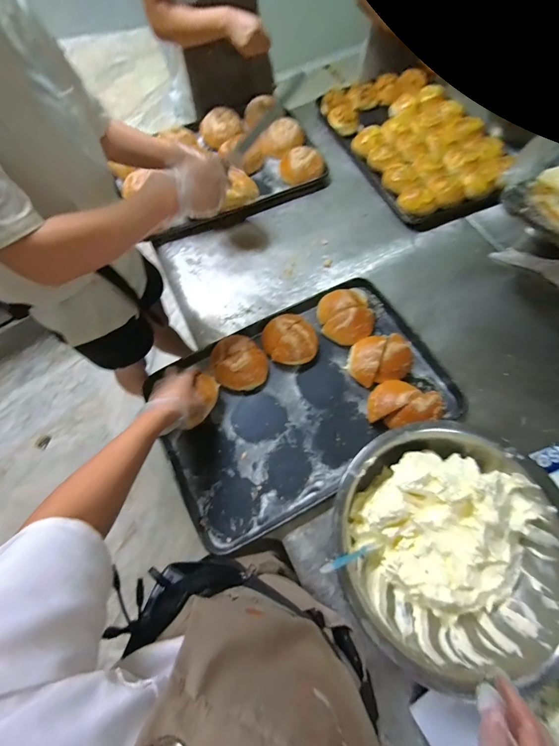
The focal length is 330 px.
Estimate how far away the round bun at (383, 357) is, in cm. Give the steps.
Opposite edges: (347, 360), (413, 360)
Actual size: about 14.4 cm
Size in pixels = 413 - 347 = 66 px
Depth = focal length * actual size / size in pixels = 330 * 14.4 / 66 = 72.0 cm
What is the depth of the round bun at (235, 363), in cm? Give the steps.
Opposite edges: (209, 363), (268, 363)
Actual size: about 12.9 cm
Size in pixels = 268 - 209 = 59 px
Depth = focal length * actual size / size in pixels = 330 * 12.9 / 59 = 72.2 cm
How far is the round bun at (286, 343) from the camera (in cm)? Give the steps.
Opposite edges: (260, 339), (318, 339)
Actual size: about 12.9 cm
Size in pixels = 318 - 260 = 58 px
Depth = focal length * actual size / size in pixels = 330 * 12.9 / 58 = 73.4 cm
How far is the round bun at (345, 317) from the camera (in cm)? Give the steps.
Opposite edges: (316, 317), (375, 318)
Actual size: about 13.8 cm
Size in pixels = sqrt((375 - 316)^2 + (318 - 317)^2) = 59 px
Depth = focal length * actual size / size in pixels = 330 * 13.8 / 59 = 77.2 cm
